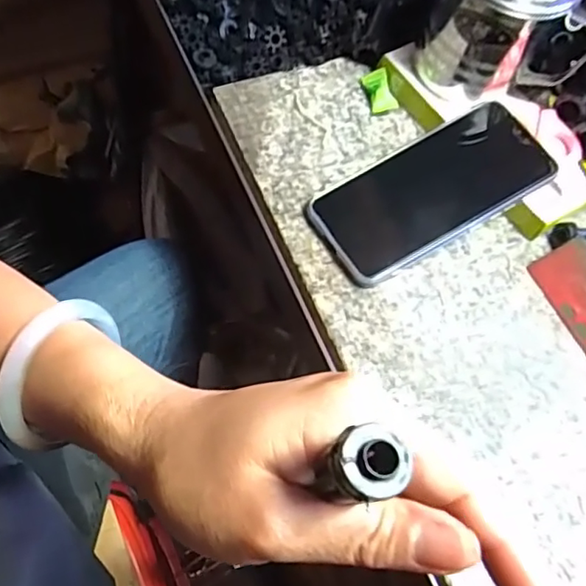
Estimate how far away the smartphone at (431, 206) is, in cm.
39.4
